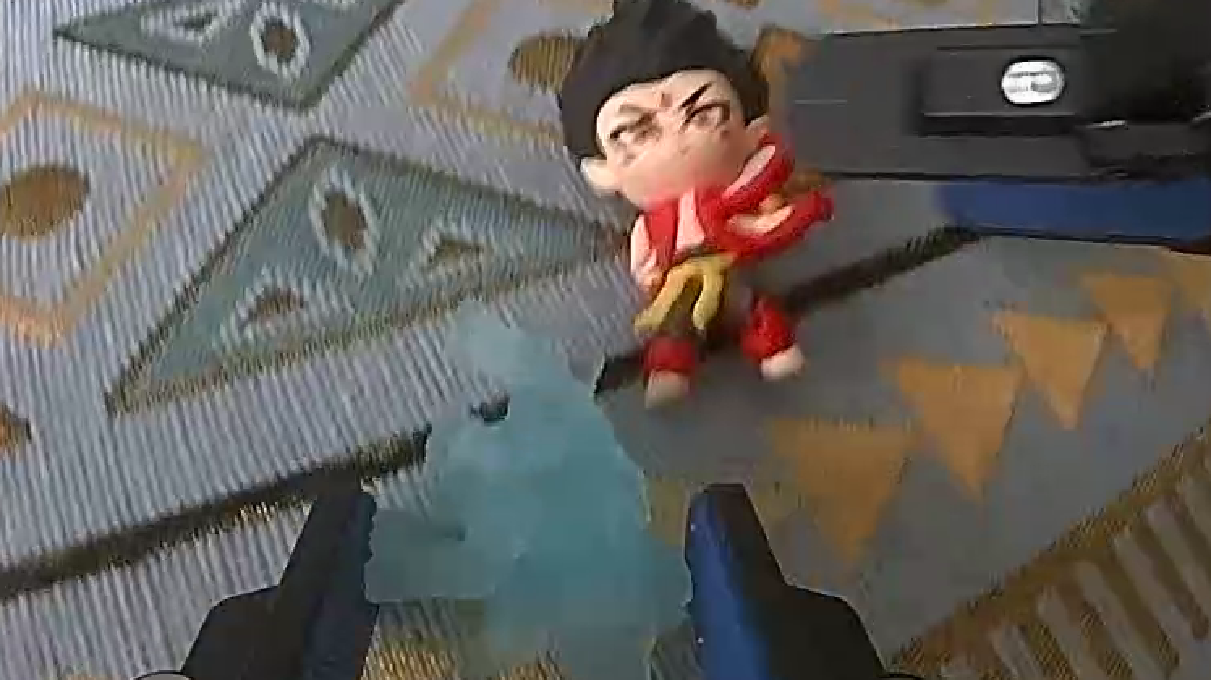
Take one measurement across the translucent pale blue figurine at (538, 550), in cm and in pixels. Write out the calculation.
Physical size ~ 3.7 cm
Edge pixels: (482, 671), (602, 413)
Size in the image = sqrt((602 - 482)**2 + (671 - 413)**2) = 285 px
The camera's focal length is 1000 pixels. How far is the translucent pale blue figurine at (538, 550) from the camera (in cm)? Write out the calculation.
Depth = focal length * physical size / size in the image = 1000 * 3.7 / 285 = 13.0 cm
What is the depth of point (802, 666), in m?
0.08
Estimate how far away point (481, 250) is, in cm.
16.0
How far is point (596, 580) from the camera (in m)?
0.12
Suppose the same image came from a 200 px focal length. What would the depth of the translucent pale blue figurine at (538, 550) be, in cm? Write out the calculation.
Depth = focal length * physical size / size in the image = 200 * 3.7 / 285 = 2.6 cm
